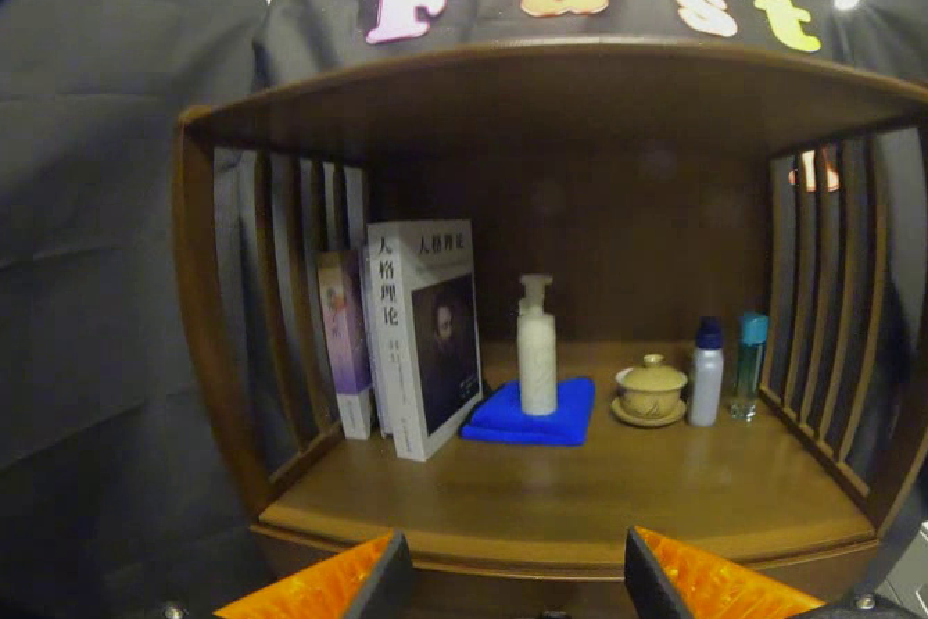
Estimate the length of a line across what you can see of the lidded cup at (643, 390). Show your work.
Physical span ≈ 7.6 cm
Edge pixels: (615, 389), (683, 392)
Span in pixels = √((683 − 615)² + (392 − 389)²) = 68 px
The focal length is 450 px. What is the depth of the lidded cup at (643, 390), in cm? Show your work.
Depth = focal length × physical span / span in pixels = 450 × 7.6 / 68 = 50.3 cm
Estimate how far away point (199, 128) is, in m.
0.251
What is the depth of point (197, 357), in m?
0.286
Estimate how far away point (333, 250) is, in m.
0.488
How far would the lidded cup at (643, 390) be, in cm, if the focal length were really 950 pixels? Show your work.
Depth = focal length × physical span / span in pixels = 950 × 7.6 / 68 = 106.2 cm
